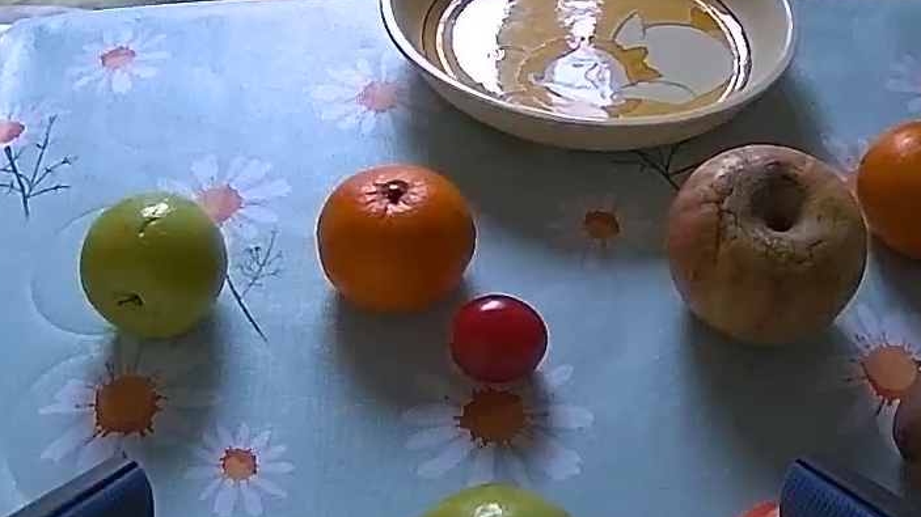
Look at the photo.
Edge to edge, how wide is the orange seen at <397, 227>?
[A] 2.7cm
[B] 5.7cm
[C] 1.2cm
B
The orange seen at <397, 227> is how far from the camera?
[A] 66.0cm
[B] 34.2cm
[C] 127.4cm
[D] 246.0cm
B
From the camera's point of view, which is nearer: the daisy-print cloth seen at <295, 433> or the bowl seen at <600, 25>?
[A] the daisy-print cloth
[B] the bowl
A
